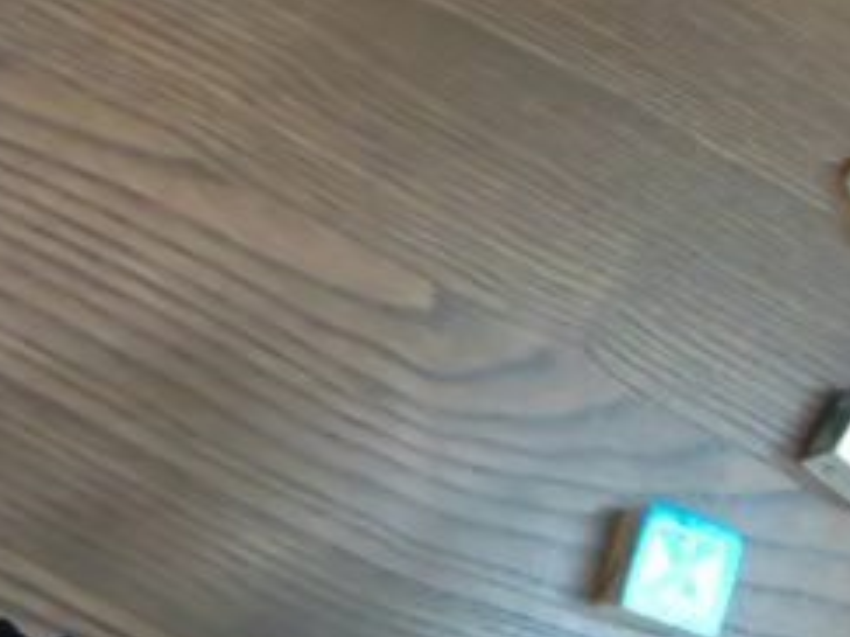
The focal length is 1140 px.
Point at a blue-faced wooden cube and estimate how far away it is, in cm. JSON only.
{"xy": [673, 561], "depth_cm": 31.8}
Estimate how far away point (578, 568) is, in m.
0.342
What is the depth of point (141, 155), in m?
0.346
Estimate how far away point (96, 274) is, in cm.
33.3
